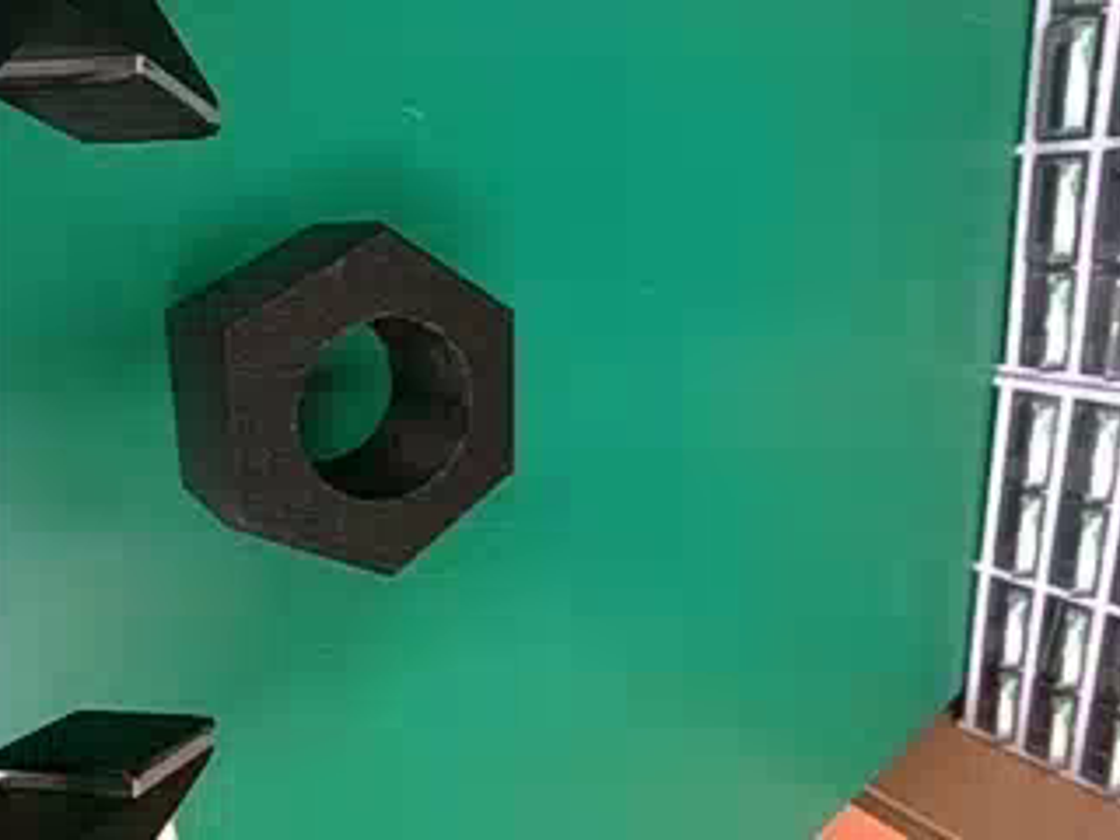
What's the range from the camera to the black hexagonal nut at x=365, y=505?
21 centimeters

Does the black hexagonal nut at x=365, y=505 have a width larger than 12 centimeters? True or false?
false

